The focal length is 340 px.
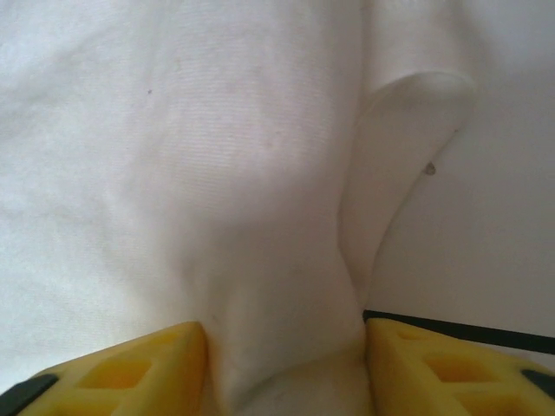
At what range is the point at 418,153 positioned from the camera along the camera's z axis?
3.55 inches

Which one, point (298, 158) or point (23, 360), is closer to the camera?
point (298, 158)

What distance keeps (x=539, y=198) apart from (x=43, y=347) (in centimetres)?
17.3

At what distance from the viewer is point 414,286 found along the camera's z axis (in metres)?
0.090

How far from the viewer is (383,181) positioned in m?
0.093

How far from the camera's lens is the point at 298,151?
0.084m

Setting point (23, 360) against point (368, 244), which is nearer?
point (368, 244)

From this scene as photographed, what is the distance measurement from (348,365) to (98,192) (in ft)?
0.318

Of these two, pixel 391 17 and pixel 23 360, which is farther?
pixel 23 360

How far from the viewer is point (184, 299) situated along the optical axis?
95mm

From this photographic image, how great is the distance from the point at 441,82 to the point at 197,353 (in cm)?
9.3

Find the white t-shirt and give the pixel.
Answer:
(173, 156)

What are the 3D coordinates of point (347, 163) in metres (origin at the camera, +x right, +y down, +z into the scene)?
(0.019, -0.013, 0.091)

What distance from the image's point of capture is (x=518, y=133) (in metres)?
0.083

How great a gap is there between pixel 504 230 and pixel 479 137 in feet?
0.079

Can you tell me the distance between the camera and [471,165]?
0.086 m

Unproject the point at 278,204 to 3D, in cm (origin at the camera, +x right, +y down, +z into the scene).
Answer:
(0.0, -0.2, 8.4)

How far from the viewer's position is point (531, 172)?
82mm
